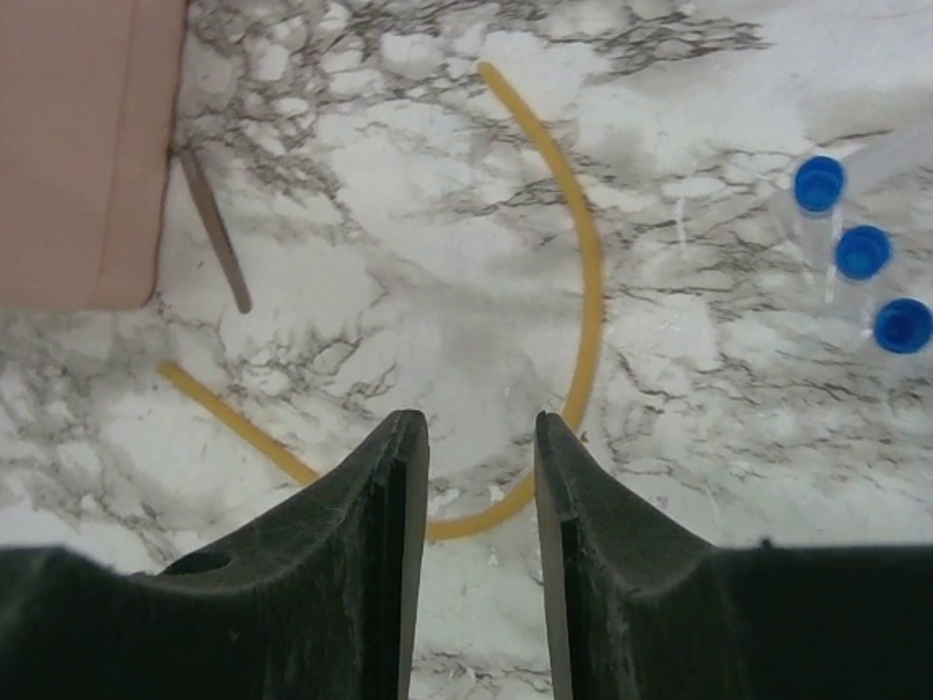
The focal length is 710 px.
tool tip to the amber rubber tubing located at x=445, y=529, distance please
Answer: Roughly 7 inches.
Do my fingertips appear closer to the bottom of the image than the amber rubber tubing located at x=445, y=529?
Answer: No.
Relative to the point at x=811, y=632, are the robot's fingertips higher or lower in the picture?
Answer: Higher.
